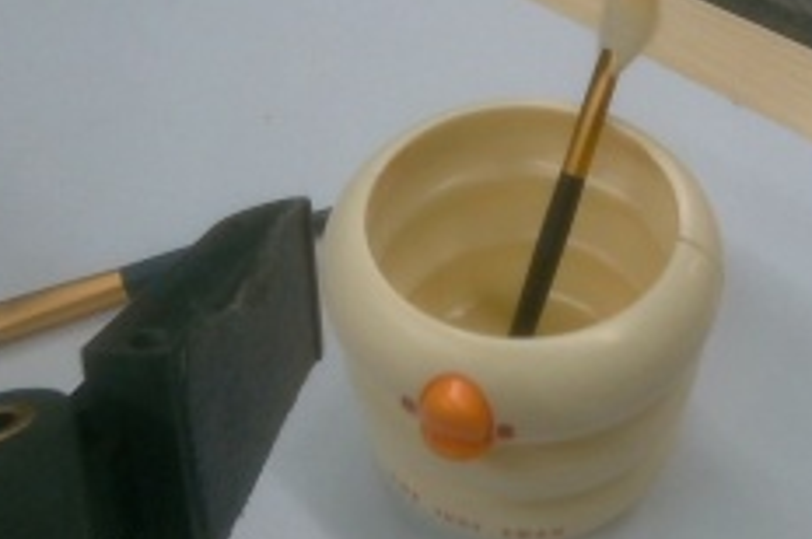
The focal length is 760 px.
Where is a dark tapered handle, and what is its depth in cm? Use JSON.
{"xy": [568, 183], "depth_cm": 19.8}
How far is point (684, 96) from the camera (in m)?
0.378
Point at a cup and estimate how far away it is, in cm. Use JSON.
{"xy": [519, 425], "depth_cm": 16.5}
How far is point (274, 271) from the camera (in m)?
0.084
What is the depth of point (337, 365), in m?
0.271
